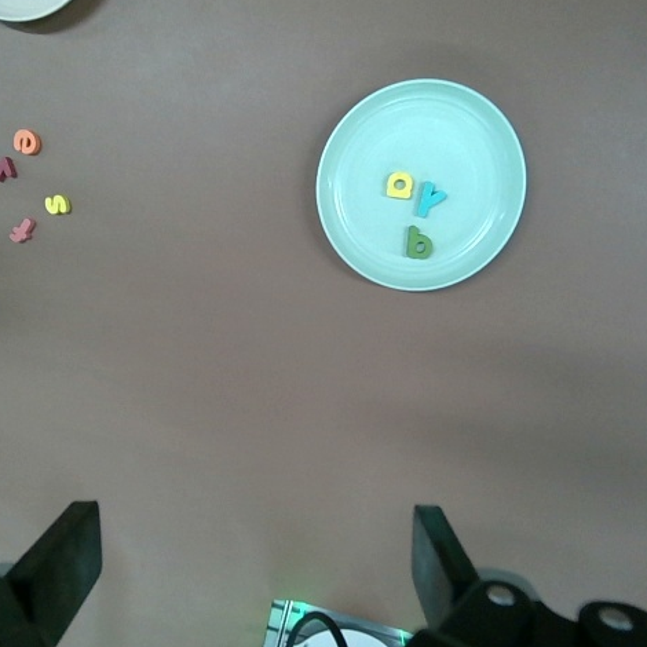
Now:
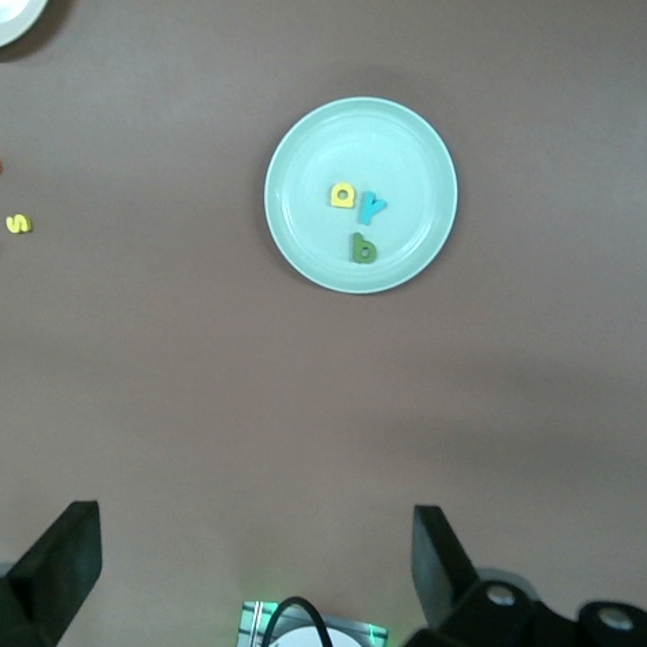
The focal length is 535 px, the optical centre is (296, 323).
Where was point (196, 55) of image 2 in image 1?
[248, 30]
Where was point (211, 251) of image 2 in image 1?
[256, 239]
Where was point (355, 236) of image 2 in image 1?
[411, 229]
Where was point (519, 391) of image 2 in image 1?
[578, 401]
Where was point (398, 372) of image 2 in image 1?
[448, 374]
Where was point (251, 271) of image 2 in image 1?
[297, 263]
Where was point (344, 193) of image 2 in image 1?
[402, 183]
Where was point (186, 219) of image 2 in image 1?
[231, 205]
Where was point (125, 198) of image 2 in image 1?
[168, 181]
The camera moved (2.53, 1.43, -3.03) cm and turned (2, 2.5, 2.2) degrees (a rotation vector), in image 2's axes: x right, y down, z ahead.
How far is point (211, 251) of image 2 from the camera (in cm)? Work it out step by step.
Same point in image 1: (256, 239)
Lens distortion: small
With the camera's turn undone = (256, 239) rotated by (-2, -2.5, -2.2) degrees = (230, 260)
Disparity in x = 230 - 211 = 19 px
Pixels from centre = 230 - 296 = -66 px
Depth = (focal length * move right - pixels from centre * move ahead) / disparity = (535 * 2.53 - (-66) * (-3.03)) / 19 = (1353.55 - 199.98) / 19 = 1153.57 / 19 = 60.7 cm
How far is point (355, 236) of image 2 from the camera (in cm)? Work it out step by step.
Same point in image 1: (411, 229)
Lens distortion: small
With the camera's turn undone = (411, 229) rotated by (-2, -2.5, -2.2) degrees = (383, 245)
Disparity in x = 383 - 355 = 28 px
Pixels from centre = 383 - 296 = 87 px
Depth = (focal length * move right - pixels from centre * move ahead) / disparity = (535 * 2.53 - 87 * (-3.03)) / 28 = (1353.55 - (-263.61)) / 28 = 1617.16 / 28 = 57.8 cm
